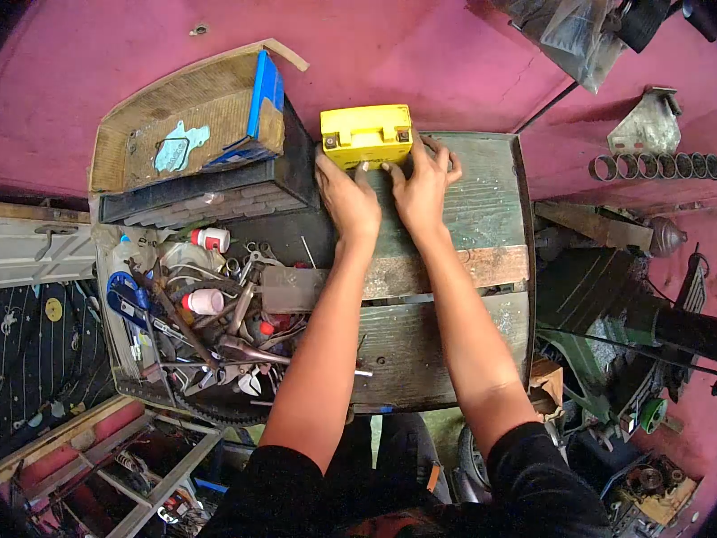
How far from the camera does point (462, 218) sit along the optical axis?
0.45m

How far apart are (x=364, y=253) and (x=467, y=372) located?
20.8 centimetres

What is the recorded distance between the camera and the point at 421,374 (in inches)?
18.44

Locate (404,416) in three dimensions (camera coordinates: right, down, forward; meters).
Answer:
(0.117, 0.373, 0.624)

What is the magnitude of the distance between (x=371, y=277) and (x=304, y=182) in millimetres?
188

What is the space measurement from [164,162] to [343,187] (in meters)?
0.24

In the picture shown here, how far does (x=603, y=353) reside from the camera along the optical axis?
624 mm

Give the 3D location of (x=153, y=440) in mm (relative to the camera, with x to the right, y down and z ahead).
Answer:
(-1121, 928, 969)

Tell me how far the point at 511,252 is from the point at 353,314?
31.0cm

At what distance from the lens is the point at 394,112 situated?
316 mm

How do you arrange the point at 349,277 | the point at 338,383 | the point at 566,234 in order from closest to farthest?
the point at 338,383, the point at 349,277, the point at 566,234

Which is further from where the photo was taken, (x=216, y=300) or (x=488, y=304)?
(x=488, y=304)

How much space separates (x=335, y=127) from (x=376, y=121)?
5.3cm

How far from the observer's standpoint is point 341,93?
338mm

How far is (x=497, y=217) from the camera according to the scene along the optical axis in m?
0.44

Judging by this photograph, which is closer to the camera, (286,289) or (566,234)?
(286,289)

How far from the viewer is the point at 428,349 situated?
1.538 ft

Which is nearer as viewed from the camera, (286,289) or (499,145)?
(286,289)

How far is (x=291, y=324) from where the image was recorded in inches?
15.81

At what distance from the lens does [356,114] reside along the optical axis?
1.046ft

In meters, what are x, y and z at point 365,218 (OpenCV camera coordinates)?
(0.009, -0.068, 0.371)

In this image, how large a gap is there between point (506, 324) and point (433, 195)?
0.28 m

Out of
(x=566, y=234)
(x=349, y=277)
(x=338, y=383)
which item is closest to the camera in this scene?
(x=338, y=383)
